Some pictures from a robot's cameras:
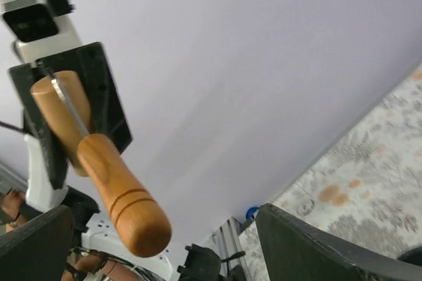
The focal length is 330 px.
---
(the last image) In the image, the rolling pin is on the left.
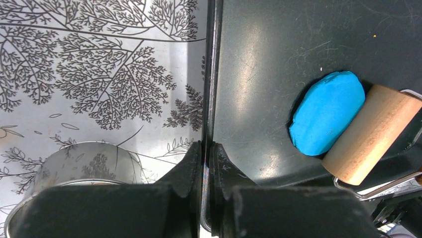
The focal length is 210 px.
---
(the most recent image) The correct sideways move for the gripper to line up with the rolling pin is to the right.
